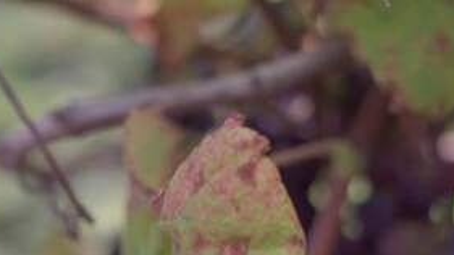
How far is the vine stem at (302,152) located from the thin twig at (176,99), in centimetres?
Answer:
About 3.0 cm.
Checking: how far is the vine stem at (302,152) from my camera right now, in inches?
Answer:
About 21.9 in.
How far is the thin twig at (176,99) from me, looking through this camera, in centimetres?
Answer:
About 56.7 cm.
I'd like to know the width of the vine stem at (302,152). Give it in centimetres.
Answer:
About 0.3 cm.
